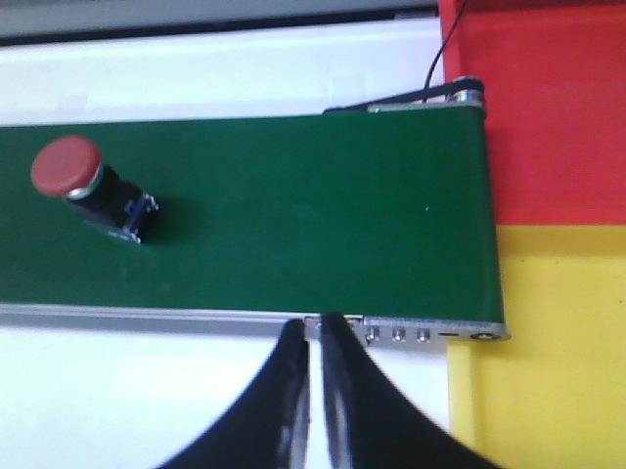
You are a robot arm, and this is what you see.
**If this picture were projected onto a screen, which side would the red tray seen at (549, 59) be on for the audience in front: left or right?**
right

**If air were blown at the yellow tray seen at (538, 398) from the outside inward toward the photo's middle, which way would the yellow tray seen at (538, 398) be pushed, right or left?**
left

